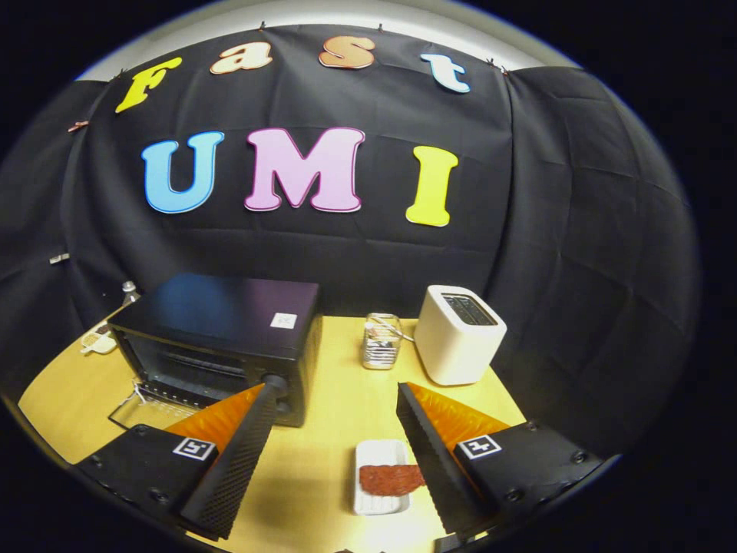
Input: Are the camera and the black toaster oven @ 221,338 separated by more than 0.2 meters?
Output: yes
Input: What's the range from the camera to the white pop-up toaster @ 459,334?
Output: ~0.420 meters
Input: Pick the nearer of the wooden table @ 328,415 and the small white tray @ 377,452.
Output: the small white tray
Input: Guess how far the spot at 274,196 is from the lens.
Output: ~0.702 meters
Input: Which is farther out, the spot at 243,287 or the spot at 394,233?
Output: the spot at 394,233
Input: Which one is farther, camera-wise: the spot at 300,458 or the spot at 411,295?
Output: the spot at 411,295
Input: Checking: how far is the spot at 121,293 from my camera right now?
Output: ~0.615 meters
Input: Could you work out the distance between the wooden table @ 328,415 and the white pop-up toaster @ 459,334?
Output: ~0.278 meters
